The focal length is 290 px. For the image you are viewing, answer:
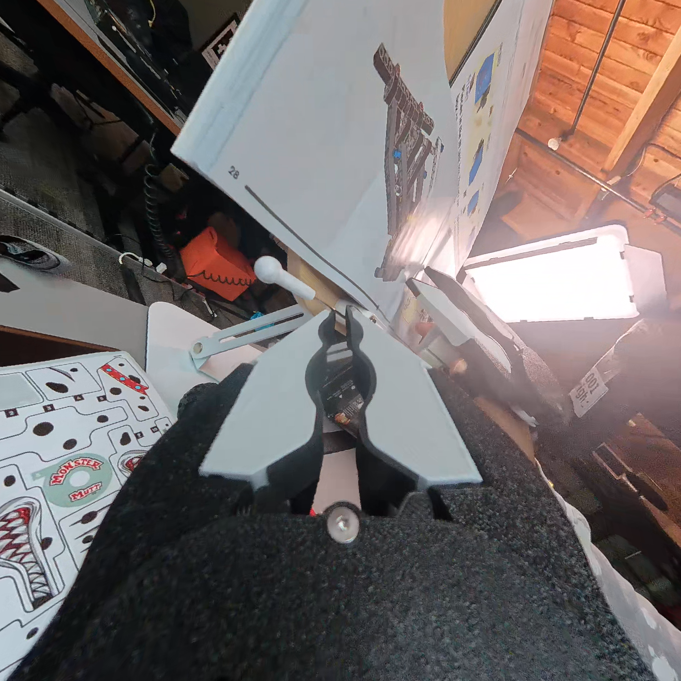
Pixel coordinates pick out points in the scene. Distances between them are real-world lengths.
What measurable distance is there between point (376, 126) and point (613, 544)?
20.933 feet

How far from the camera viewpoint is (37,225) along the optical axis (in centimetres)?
113.1

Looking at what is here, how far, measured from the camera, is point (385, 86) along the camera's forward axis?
12.0cm

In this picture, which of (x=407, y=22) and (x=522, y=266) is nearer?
(x=407, y=22)

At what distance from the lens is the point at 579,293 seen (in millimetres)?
562

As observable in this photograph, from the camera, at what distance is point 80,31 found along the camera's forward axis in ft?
2.696

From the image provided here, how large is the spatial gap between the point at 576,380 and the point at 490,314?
38.4 centimetres

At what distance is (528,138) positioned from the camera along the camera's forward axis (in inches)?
120.82

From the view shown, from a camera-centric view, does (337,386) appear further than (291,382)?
Yes

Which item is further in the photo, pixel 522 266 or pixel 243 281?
pixel 243 281

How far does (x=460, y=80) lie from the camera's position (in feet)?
0.548

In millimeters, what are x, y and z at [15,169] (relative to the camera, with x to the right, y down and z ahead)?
(-1382, -728, 1213)

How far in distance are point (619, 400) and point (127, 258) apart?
5.932 feet

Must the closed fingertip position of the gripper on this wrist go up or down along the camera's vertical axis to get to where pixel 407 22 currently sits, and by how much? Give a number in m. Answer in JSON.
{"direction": "up", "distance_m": 0.113}

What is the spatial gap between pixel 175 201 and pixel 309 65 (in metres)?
1.955

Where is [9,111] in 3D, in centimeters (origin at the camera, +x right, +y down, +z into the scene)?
(-143.4, -99.4, 123.9)

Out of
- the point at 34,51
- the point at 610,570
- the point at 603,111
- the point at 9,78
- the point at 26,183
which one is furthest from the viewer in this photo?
the point at 603,111

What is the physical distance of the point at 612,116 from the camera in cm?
251.4

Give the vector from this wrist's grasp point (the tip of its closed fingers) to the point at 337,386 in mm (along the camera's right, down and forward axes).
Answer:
(-5, 92, 336)

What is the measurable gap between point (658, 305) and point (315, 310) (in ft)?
2.058

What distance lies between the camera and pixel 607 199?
293.1 cm

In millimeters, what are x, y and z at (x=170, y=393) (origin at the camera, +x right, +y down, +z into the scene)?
(-136, 43, 228)

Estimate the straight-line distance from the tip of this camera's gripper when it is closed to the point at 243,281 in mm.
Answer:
1994

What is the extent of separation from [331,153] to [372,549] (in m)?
0.129

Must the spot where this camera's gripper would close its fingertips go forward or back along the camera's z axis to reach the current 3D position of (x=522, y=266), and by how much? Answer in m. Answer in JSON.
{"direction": "forward", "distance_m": 0.422}

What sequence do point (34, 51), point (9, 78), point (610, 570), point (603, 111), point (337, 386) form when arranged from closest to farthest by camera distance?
point (610, 570) → point (337, 386) → point (34, 51) → point (9, 78) → point (603, 111)

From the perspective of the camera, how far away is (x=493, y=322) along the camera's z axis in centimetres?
25.9
